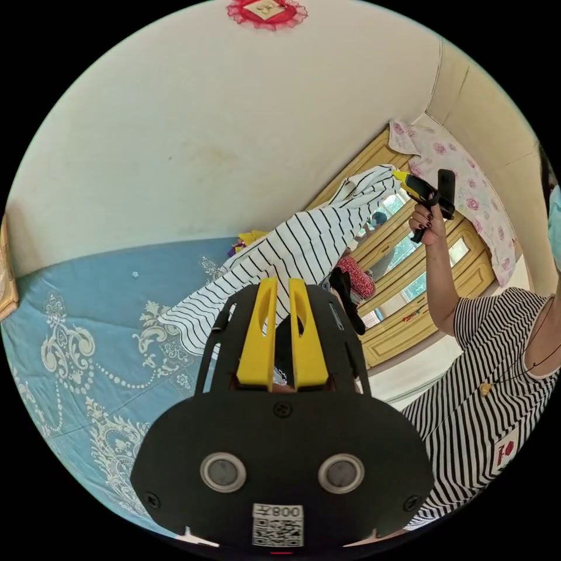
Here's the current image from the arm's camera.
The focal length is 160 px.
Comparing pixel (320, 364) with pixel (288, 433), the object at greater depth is pixel (320, 364).
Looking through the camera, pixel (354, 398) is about 0.049 meters away.
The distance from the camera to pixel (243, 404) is 0.048 meters.
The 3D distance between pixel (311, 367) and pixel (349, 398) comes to 0.022 meters.
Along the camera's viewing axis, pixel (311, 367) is 0.066 meters out.
